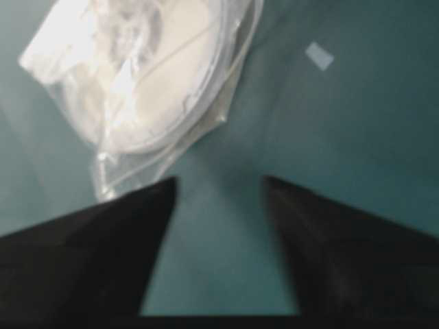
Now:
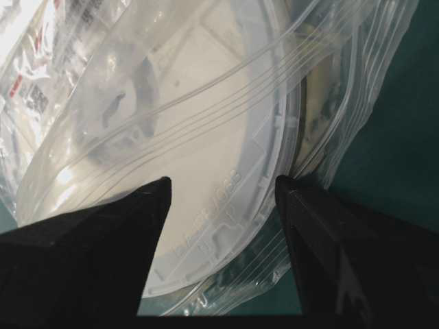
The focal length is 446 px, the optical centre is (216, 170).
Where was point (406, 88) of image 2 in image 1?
[285, 15]
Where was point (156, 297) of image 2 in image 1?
[148, 154]
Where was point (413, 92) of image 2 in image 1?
[287, 17]
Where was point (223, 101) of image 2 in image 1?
[196, 30]
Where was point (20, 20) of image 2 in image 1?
out of view
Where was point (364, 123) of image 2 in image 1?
[265, 36]
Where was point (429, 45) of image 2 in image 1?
out of view
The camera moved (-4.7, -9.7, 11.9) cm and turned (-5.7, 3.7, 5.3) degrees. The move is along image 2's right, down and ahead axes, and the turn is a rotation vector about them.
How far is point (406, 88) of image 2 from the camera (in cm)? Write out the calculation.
Same point in image 1: (285, 15)
Lens distortion: small
Without the rotation = (285, 15) rotated by (5.7, -3.7, -5.3) degrees = (241, -40)
Shift in x = 241 − 406 = -165 px
Pixels from centre = 241 − 216 = 25 px
Depth = (focal length × move right − pixels from centre × move ahead) ÷ shift = (446 × (-4.7) − 25 × 11.9) ÷ (-165) = (-2096.2 − 297.5) ÷ (-165) = -2393.7 ÷ (-165) = 14.5 cm
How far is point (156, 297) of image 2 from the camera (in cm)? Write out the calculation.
Same point in image 1: (148, 154)
Lens distortion: small
Without the rotation = (148, 154) rotated by (5.7, -3.7, -5.3) degrees = (114, 117)
Shift in y = 117 − 297 = -180 px
Pixels from centre = 117 − 170 = -53 px
Depth = (focal length × move down − pixels from centre × move ahead) ÷ shift = (446 × (-9.7) − (-53) × 11.9) ÷ (-180) = (-4326.2 − (-630.7)) ÷ (-180) = -3695.5 ÷ (-180) = 20.5 cm
